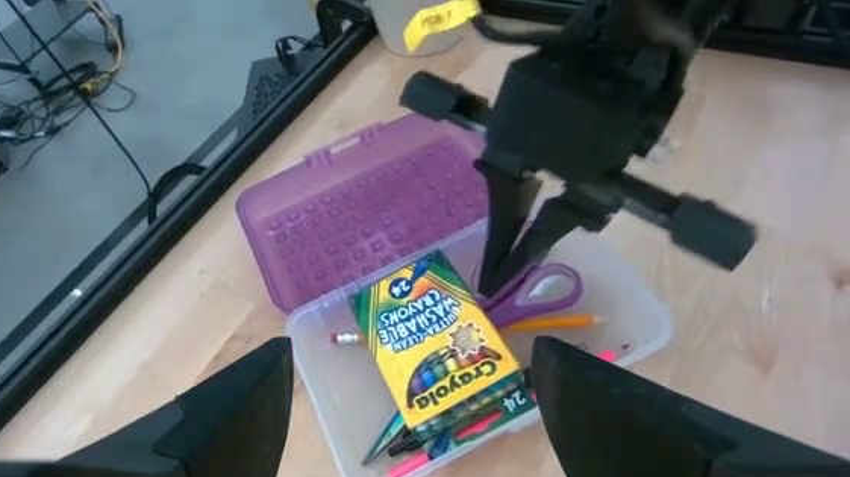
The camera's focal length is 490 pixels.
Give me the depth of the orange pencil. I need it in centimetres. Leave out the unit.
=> 32.7
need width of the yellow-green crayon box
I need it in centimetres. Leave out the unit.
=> 6.8
